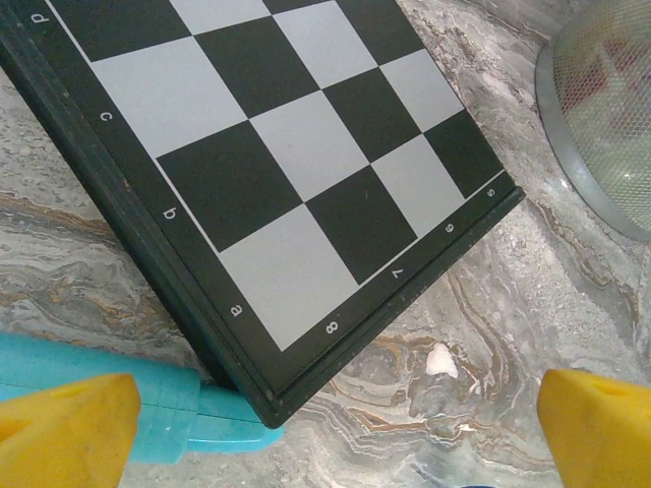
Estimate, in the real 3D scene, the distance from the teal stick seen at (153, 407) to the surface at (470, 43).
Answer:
32.2 centimetres
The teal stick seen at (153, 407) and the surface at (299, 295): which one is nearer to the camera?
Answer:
The teal stick seen at (153, 407)
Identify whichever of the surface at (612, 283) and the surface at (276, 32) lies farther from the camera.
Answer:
The surface at (612, 283)
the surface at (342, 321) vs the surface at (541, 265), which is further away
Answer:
The surface at (541, 265)
